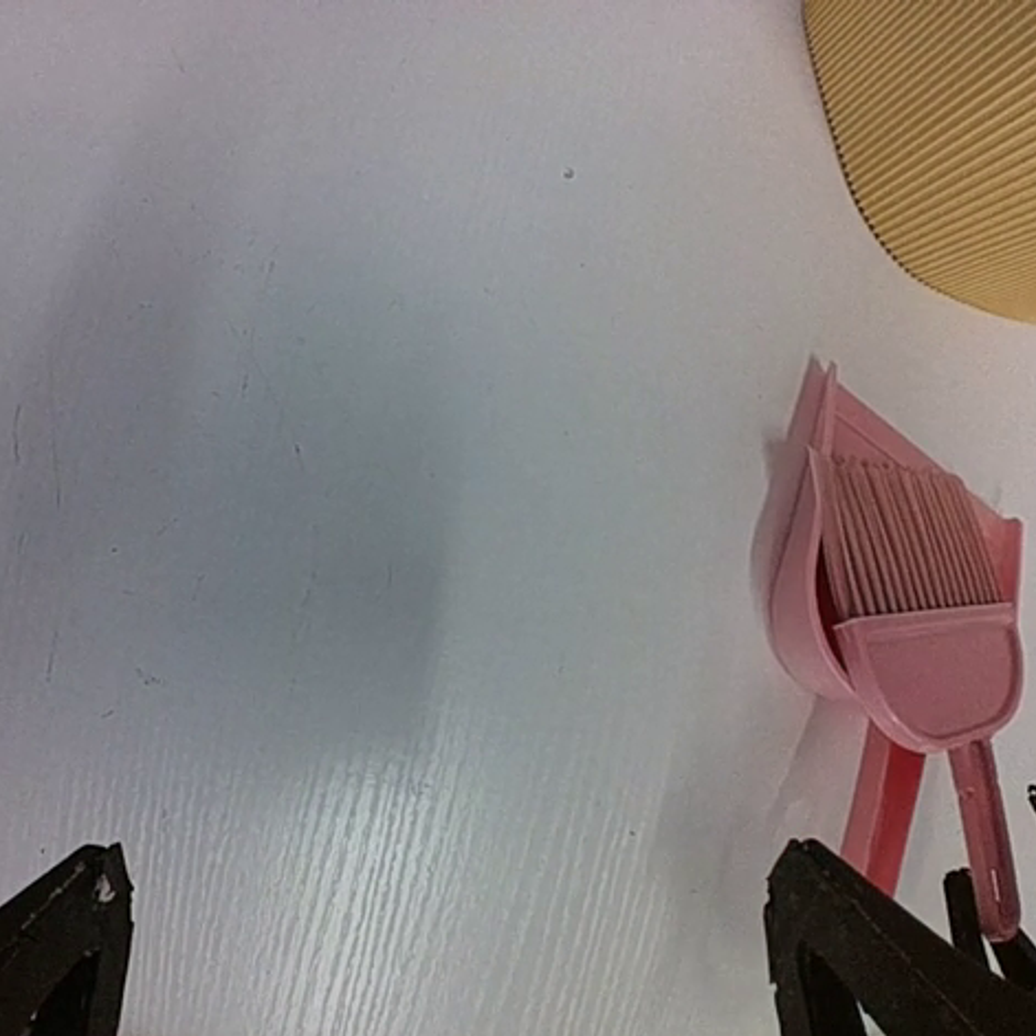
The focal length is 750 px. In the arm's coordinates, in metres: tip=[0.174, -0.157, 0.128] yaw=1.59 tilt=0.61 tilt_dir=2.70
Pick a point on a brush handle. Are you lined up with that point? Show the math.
Brush handle: at (971, 759)
Going straight down, the gripper lands at: (322, 730)
Gap right in the image ≈ 0.225 m
Gap up in the image ≈ -0.026 m
Image right, in the arm's axes = (cos(yaw), sin(yaw)) = (cos(1.59), sin(1.59)) = (-0.019, 1.000)
Image up, in the arm's axes = (-sin(yaw), cos(yaw)) = (-1.000, -0.019)
Move = gap right × image right + gap up × image up = 0.225 × (-0.019, 1.000) + (-0.026) × (-1.000, -0.019) = (0.022, 0.225) m
Target = tip + move = (0.174, -0.157) + (0.022, 0.225) = (0.196, 0.068) m
Distance to move = √(0.022² + 0.225²) = 0.226 m
Lined up (within 0.02 m)? 0.226 ≥ 0.02, so no
